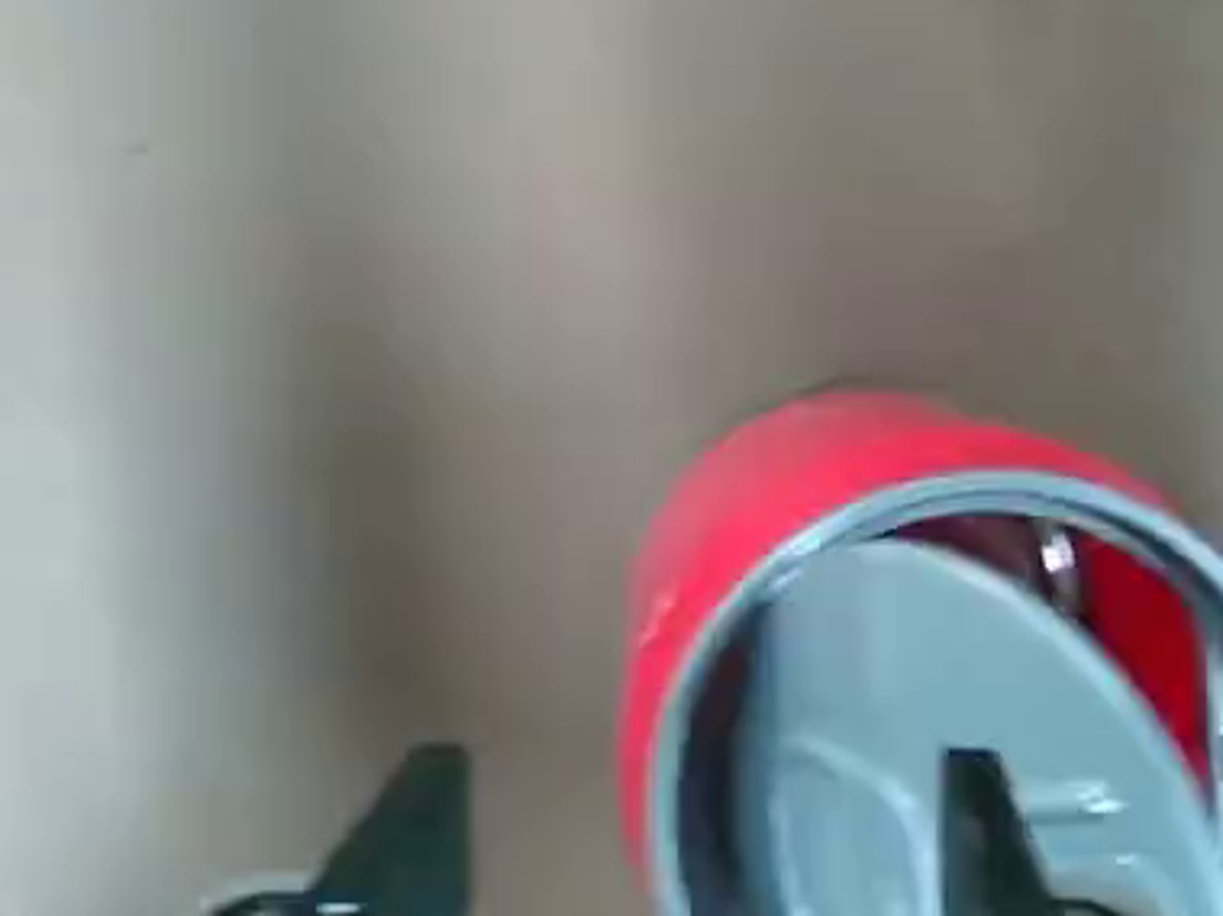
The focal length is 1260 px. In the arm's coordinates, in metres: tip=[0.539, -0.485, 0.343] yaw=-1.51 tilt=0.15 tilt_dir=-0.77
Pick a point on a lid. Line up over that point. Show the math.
Lid: pixel (892, 649)
Spot straight below the gripper: (669, 505)
Gap right in the image ≈ 0.049 m
Gap up in the image ≈ -0.013 m
Image right, in the arm's axes = (cos(yaw), sin(yaw)) = (cos(-1.51), sin(-1.51)) = (0.061, -0.998)
Image up, in the arm's axes = (-sin(yaw), cos(yaw)) = (0.998, 0.061)
Move = gap right * image right + gap up * image up = 0.049 * (0.061, -0.998) + (-0.013) * (0.998, 0.061) = (-0.010, -0.050) m
Goal = tip + move = (0.539, -0.485) + (-0.010, -0.050) = (0.529, -0.535) m
Length of the move = sqrt((-0.010)^2 + (-0.050)^2) = 0.051 m
Already lined up (within 0.02 m)? 0.051 >= 0.02, so no
